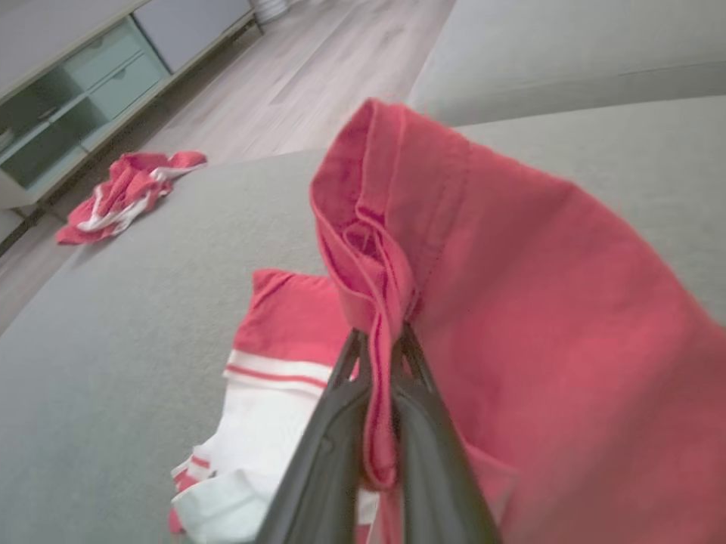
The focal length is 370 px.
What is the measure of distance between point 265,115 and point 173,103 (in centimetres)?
118.4

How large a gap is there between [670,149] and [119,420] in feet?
1.458

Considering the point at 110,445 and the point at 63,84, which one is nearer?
the point at 110,445

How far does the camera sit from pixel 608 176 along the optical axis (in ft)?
0.823

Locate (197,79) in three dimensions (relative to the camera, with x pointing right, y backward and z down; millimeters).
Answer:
(-1161, -2728, -1345)

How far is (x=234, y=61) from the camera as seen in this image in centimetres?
267.2

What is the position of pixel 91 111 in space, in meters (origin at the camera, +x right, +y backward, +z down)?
(-1.360, -1.932, -0.804)

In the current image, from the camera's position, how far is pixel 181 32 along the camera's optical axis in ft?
7.286

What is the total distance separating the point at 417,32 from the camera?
1.765 m

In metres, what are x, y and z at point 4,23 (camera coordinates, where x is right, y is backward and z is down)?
(-1.672, -1.764, -1.162)

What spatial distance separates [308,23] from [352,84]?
1.392m

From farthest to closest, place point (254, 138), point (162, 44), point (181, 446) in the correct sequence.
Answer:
point (162, 44)
point (254, 138)
point (181, 446)

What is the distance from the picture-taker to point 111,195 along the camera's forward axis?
0.500 m

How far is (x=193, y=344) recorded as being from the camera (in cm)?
29.0

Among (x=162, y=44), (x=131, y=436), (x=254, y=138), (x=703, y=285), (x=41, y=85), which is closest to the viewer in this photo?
(x=703, y=285)

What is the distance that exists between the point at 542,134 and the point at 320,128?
4.045ft

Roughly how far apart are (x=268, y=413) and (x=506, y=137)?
0.298m

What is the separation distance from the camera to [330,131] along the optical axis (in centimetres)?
138.4

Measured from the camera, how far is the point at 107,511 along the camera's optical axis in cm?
23.2

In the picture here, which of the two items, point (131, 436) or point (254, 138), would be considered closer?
point (131, 436)

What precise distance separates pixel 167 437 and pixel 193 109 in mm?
2415

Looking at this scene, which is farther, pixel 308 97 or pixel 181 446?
pixel 308 97

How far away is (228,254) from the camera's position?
0.355 metres
